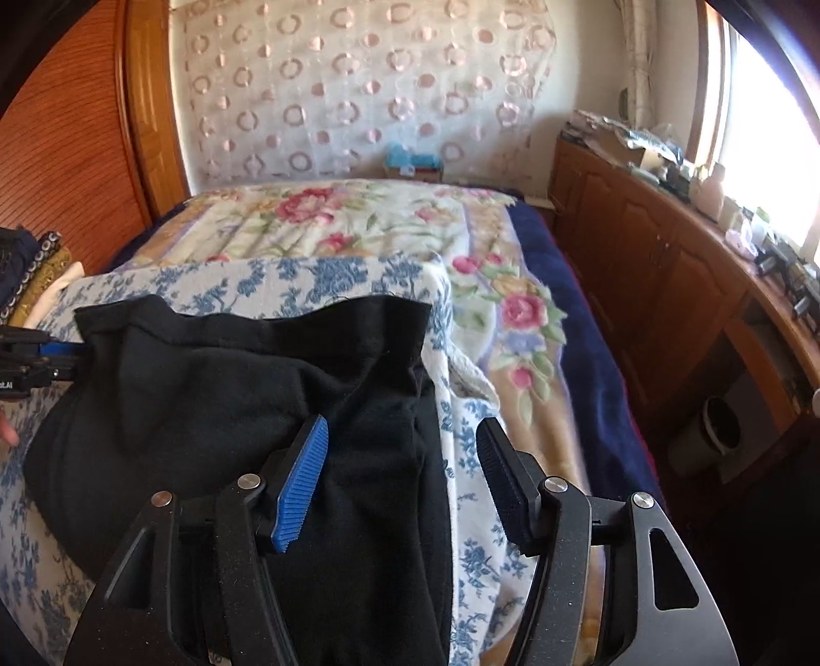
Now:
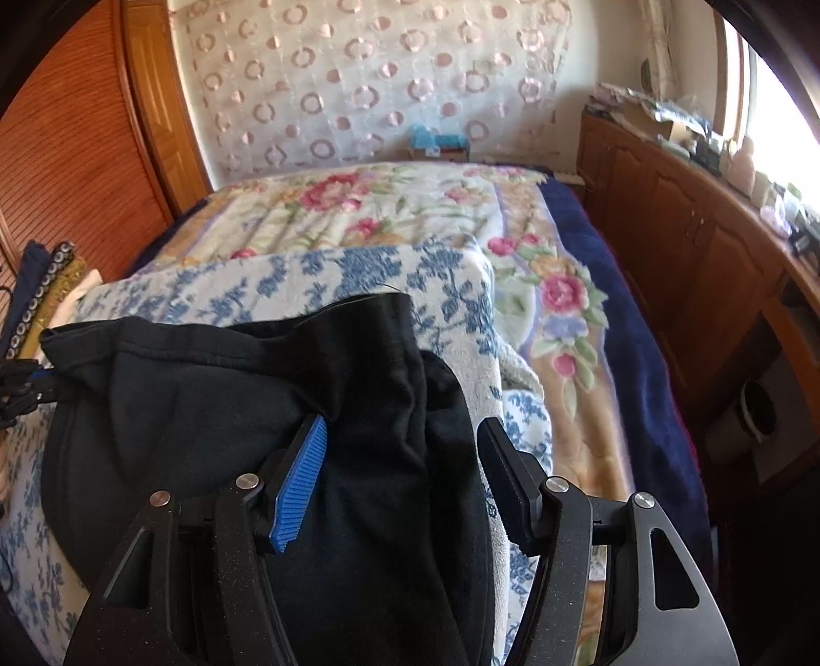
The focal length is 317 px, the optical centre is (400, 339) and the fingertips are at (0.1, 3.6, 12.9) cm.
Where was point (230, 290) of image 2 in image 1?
[212, 289]
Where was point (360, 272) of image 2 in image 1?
[331, 279]
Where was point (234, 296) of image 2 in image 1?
[216, 294]
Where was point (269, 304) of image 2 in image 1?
[247, 303]
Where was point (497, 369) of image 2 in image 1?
[454, 377]
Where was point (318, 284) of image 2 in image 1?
[293, 288]
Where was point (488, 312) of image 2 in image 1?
[439, 317]
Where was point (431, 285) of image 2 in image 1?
[393, 292]
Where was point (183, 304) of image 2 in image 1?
[167, 299]
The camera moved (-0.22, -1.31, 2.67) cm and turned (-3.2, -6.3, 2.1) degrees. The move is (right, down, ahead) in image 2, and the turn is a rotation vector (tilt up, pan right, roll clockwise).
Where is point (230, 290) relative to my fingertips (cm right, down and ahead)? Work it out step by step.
Match in image 1: (212, 289)
Lens distortion: too large to triangulate
Depth ≈ 23.2 cm
Right of the camera ≈ -14.0 cm
Down from the camera ≈ -4.0 cm
From the fingertips = (right, down, depth) - fingertips = (-14.0, -4.0, 23.2) - (0.1, 3.6, 12.9) = (-14.1, -7.6, 10.3) cm
Between the fingers? no
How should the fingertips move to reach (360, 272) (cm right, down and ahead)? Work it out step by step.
Match in image 1: (331, 279)
Lens distortion: small
Corrected for the turn = (331, 279) rotated by (3.2, 6.3, -2.1) degrees = (364, 264)
Shift in y = 264 - 272 = -8 px, too small to triangulate
Depth ≈ 22.5 cm
Right of the camera ≈ -2.9 cm
Down from the camera ≈ -4.9 cm
From the fingertips = (right, down, depth) - fingertips = (-2.9, -4.9, 22.5) - (0.1, 3.6, 12.9) = (-3.0, -8.5, 9.6) cm
Between the fingers? no
